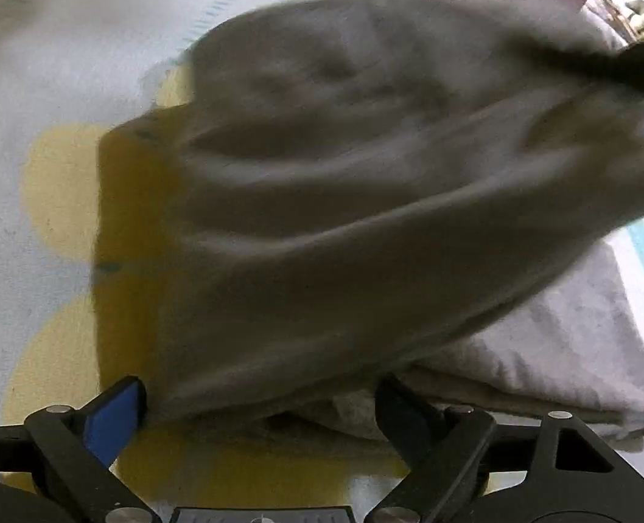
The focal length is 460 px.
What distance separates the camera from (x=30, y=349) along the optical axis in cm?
13.7

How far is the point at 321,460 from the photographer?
0.506ft

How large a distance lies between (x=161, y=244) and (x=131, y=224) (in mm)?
17

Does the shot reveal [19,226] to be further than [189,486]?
Yes

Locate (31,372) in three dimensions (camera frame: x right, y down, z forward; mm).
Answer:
(-101, 39, 133)

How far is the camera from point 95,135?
21.0cm

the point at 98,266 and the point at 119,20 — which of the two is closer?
the point at 98,266

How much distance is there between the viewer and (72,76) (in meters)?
0.23

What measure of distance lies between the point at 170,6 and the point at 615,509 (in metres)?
0.42

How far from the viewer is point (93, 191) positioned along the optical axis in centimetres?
19.0

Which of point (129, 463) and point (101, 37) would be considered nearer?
point (129, 463)

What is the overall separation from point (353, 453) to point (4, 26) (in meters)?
0.35

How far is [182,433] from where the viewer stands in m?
0.14

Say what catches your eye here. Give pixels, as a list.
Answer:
- grey pants [387,215]

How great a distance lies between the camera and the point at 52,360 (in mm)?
139

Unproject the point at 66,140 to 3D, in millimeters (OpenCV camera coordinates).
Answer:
(-127, -64, 200)

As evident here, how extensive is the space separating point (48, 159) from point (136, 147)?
0.154ft

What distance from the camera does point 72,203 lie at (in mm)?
181
